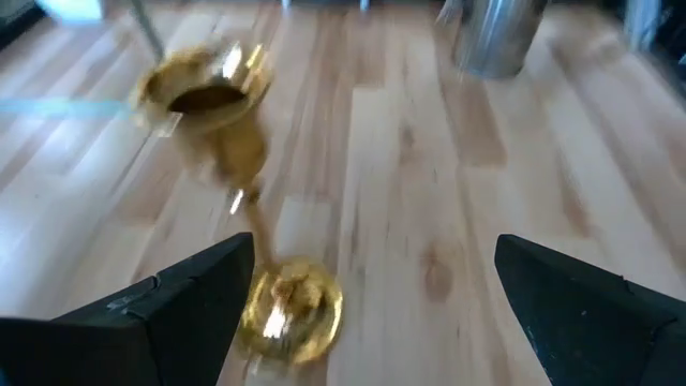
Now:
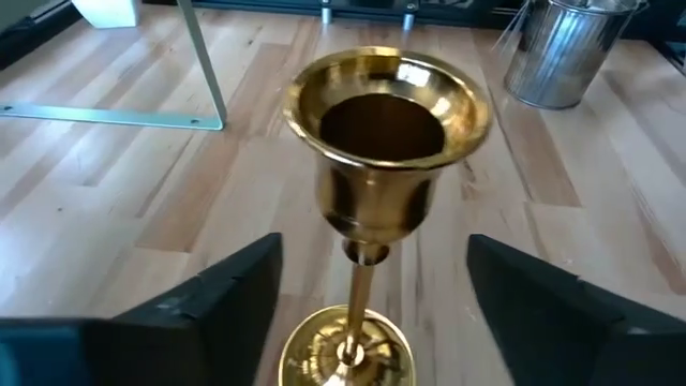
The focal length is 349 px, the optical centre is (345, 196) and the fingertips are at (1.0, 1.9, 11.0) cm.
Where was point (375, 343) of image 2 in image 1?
[301, 284]
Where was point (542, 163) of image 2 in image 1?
[478, 129]
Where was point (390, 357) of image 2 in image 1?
[315, 297]
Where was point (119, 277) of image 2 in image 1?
[93, 249]
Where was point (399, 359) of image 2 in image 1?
[323, 298]
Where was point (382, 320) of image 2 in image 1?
[316, 266]
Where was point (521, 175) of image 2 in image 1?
[455, 141]
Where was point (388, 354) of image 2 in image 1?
[313, 294]
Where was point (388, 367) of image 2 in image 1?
[313, 306]
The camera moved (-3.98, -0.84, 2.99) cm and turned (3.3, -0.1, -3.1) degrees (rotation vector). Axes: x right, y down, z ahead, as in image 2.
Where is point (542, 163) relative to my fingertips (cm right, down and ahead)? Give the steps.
In image 1: (478, 129)
Lens distortion: small
Without the rotation = (478, 129) rotated by (-3.3, 0.1, 3.1) degrees = (480, 157)
Parallax in x = 480 - 542 = -62 px
Pixels from centre = 480 - 345 = 135 px
Depth = (focal length * move right - pixels from centre * move ahead) / parallax = (349 * (-3.98) - 135 * 2.99) / (-62) = (-1389.02 - 403.65) / (-62) = -1792.67 / (-62) = 28.9 cm
Right of the camera ≈ 16.6 cm
Down from the camera ≈ -2.7 cm
Offset = (right, down, depth) - fingertips = (16.6, -2.7, 28.9) - (1.0, 1.9, 11.0) = (15.6, -4.6, 17.9) cm
Is that point where the fingertips would close? no
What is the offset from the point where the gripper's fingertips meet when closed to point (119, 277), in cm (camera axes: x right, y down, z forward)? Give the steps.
In image 1: (93, 249)
Lens distortion: small
Without the rotation = (93, 249) rotated by (-3.3, 0.1, 3.1) degrees = (89, 256)
Parallax in x = 89 - 119 = -30 px
Pixels from centre = 89 - 345 = -256 px
Depth = (focal length * move right - pixels from centre * move ahead) / parallax = (349 * (-3.98) - (-256) * 2.99) / (-30) = (-1389.02 - (-765.44)) / (-30) = -623.58 / (-30) = 20.8 cm
Right of the camera = (x - centre x) * depth / focal length = (119 - 345) * 20.8 / 349 = -13.5 cm
Down from the camera = (y - centre y) * depth / focal length = (277 - 196) * 20.8 / 349 = 4.8 cm
Offset = (right, down, depth) - fingertips = (-13.5, 4.8, 20.8) - (1.0, 1.9, 11.0) = (-14.5, 2.9, 9.8) cm
Is that point where the fingertips would close? no
